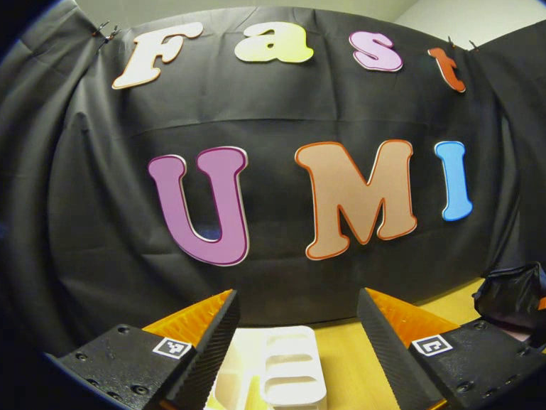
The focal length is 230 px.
Query: Depth reading at point <263, 36> in centimetres? A rough figure will do. Tell me briefly.
Result: Point <263, 36> has a depth from the camera of 34 cm.
Query: From this vantage point, how far off is point <191, 73> in centimetres? A rough figure will do. Use a full sentence.
Result: From the viewpoint of this photo, point <191, 73> is 35 cm away.
Query: What's the range from the camera to point <247, 221> in centimetres? A rough figure will do. Tell me briefly.
Result: Point <247, 221> lies at roughly 39 cm from the camera.
Query: depth from camera for point <154, 100>
In centimetres, please. A rough figure will do. Tell me briefly.
Result: Point <154, 100> is at a depth of 36 cm.
Query: What distance is point <265, 234> from the camera at in centimetres? A rough figure will do. Tell me briefly.
Result: The picture puts point <265, 234> at a depth of 40 cm.
